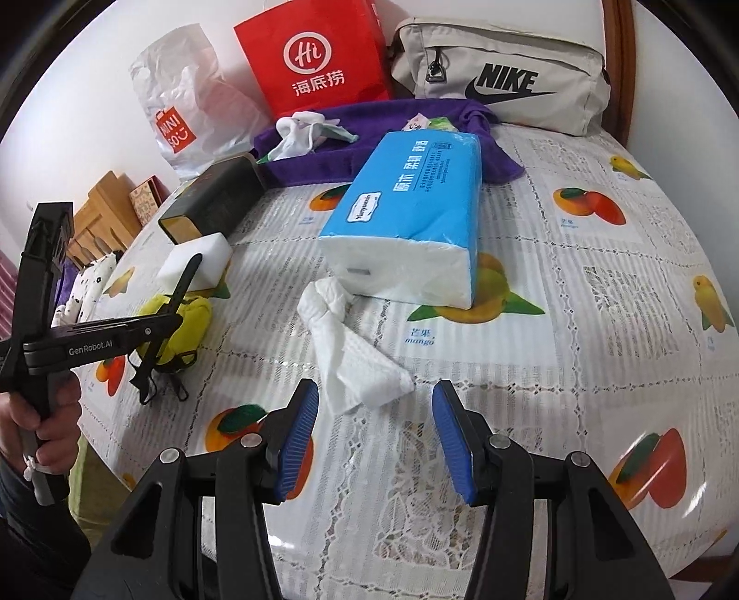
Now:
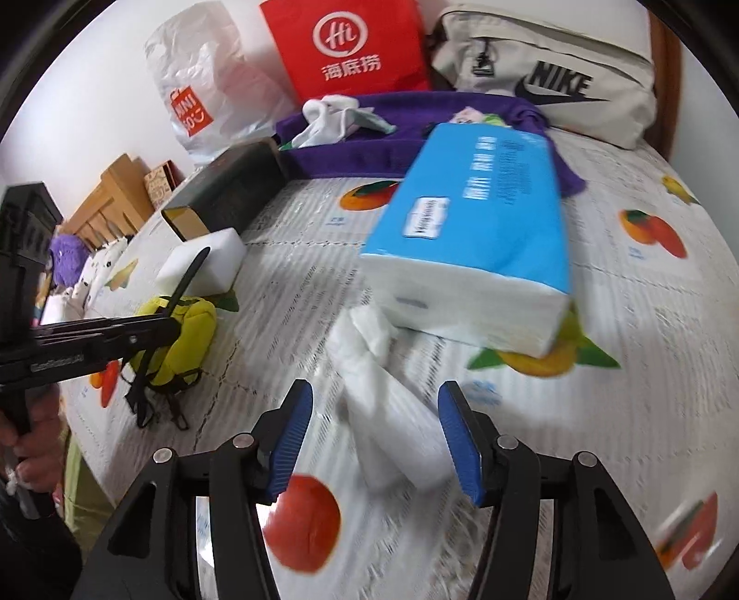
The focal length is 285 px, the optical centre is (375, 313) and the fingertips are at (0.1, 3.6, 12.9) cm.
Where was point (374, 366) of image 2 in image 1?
[333, 320]
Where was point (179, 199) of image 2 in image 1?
[174, 209]
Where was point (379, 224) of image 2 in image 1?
[331, 216]
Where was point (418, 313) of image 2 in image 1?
[366, 280]
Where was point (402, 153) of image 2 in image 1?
[360, 159]
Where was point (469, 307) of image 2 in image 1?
[401, 270]
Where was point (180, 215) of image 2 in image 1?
[175, 223]
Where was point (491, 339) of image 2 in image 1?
[425, 296]
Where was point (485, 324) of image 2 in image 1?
[416, 282]
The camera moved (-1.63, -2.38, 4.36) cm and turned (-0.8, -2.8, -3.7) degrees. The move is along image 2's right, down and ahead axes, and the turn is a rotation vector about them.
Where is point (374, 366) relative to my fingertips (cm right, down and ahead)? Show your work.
Match in image 1: (333, 320)
Lens distortion: small
Corrected for the turn = (333, 320) rotated by (0.8, 2.8, 3.7) degrees = (347, 314)
Disparity in y = 314 - 366 = -52 px
Pixels from centre = 314 - 313 = 1 px
Depth = (focal length · move down - pixels from centre · move ahead) / disparity = (285 · (-2.38) - 1 · 4.36) / (-52) = (-678.3 - 4.36) / (-52) = -682.66 / (-52) = 13.1 cm
Right of the camera = (x - centre x) · depth / focal length = (374 - 375) · 13.1 / 285 = 0.0 cm
Down from the camera = (y - centre y) · depth / focal length = (366 - 313) · 13.1 / 285 = 2.4 cm
From the fingertips = (right, down, depth) - fingertips = (0.0, 2.4, 13.1) - (0.1, 3.6, 12.9) = (-0.1, -1.2, 0.2) cm
Would the fingertips close on that exact spot? maybe
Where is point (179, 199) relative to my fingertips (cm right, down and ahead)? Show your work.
Match in image 1: (174, 209)
Lens distortion: too large to triangulate
Depth ≈ 21.2 cm
Right of the camera ≈ -19.0 cm
Down from the camera ≈ -11.1 cm
From the fingertips = (right, down, depth) - fingertips = (-19.0, -11.1, 21.2) - (0.1, 3.6, 12.9) = (-19.1, -14.7, 8.3) cm
Would the fingertips close on that exact spot? no
